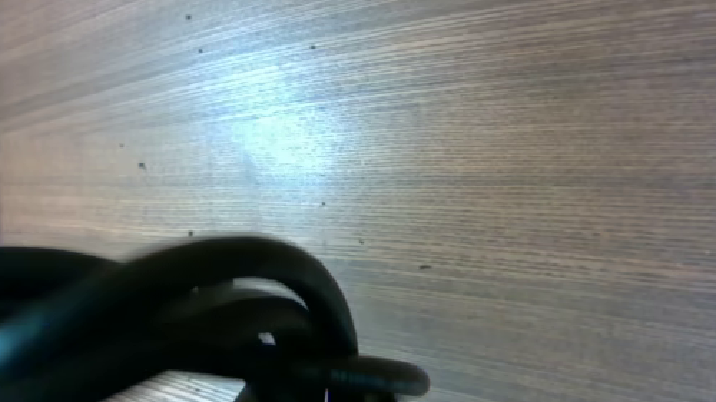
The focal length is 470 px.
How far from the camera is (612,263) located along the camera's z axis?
259mm

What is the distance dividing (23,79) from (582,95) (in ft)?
1.688

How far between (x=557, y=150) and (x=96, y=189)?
1.289 feet

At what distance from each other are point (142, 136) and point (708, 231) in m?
0.398

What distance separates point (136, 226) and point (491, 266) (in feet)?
1.002

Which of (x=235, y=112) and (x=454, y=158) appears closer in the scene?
(x=454, y=158)

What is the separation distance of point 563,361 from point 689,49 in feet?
0.570

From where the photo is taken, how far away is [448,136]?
0.288 m

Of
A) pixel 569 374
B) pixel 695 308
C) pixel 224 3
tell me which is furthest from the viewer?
pixel 224 3

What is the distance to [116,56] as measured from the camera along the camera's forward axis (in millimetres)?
399

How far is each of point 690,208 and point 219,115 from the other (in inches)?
11.98

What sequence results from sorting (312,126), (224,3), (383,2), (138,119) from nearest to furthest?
(383,2) < (312,126) < (224,3) < (138,119)

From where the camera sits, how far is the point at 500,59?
0.273 metres

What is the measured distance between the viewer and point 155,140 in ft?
1.271

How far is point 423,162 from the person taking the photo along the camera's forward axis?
296 mm

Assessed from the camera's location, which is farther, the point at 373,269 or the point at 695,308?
the point at 373,269

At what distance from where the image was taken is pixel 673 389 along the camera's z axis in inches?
9.91

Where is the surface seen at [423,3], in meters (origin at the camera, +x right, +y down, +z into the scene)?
(0.039, -0.120, 0.288)

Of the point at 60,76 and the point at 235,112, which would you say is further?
the point at 60,76

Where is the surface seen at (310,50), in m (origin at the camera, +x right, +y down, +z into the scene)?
(-0.034, -0.104, 0.321)

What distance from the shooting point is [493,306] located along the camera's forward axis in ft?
0.935

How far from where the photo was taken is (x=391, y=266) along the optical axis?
30.9 centimetres

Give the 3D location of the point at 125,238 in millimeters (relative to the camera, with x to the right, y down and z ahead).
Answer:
(-216, 34, 412)
